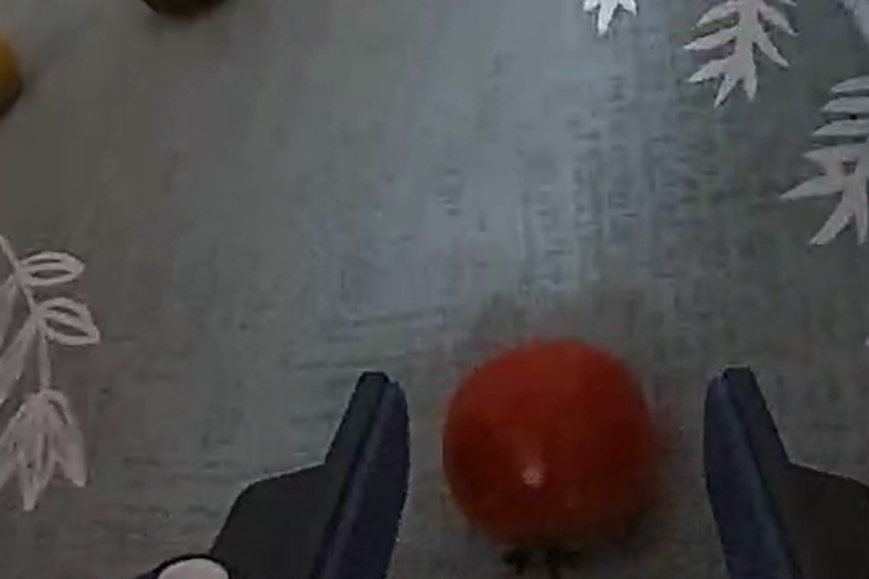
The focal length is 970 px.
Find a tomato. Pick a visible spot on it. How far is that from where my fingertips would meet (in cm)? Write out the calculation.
Where the fingertips would meet: pixel (562, 416), depth ≈ 12.9 cm
Tomato: pixel (551, 450), depth ≈ 10.8 cm
Forward = object depth − fingertip depth = 10.8 − 12.9 = -2.1 cm
Right of the fingertips ≈ -0.1 cm
Down from the fingertips ≈ -0.2 cm
Straight-line distance = √(forward² + right² + down²) = √((-2.1)² + (-0.1)² + (-0.2)²) = 2.1 cm
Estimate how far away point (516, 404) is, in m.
0.112
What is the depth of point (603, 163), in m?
0.172
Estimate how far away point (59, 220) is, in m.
0.206
